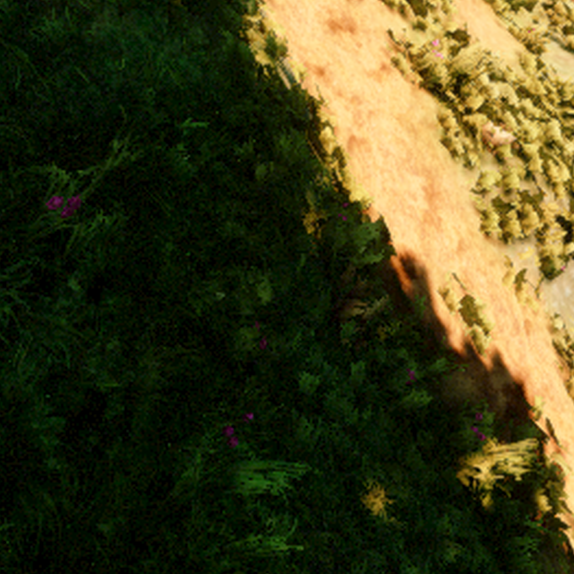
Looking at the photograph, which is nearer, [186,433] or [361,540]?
[186,433]

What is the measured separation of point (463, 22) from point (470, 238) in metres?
3.41

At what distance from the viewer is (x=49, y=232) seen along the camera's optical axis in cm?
248

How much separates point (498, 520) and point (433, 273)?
2.12m

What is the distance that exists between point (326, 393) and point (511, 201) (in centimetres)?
539

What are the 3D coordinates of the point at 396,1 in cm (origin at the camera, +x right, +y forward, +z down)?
(130, 862, -352)

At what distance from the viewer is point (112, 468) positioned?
8.68ft

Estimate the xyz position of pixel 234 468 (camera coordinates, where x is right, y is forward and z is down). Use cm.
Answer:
(-23, 291, 70)

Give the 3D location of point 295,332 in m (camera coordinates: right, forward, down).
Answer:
(0.02, 4.12, 0.24)

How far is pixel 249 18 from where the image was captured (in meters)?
4.56

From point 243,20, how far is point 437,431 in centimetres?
348

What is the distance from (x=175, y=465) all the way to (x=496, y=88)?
7.74 meters

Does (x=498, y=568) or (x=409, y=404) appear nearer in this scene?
(x=409, y=404)

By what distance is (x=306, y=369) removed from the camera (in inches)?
159

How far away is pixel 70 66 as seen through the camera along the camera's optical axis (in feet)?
9.62

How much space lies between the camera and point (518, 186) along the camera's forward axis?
8.65 meters

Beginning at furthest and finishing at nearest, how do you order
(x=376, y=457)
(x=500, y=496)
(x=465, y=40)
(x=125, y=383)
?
(x=465, y=40) → (x=500, y=496) → (x=376, y=457) → (x=125, y=383)

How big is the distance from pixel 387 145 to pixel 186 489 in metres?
5.36

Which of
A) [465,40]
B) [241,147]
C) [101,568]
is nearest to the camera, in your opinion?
[101,568]

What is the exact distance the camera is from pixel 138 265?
117 inches

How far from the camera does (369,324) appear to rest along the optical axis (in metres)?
5.20

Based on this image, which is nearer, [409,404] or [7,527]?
[7,527]

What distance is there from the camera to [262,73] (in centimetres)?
468
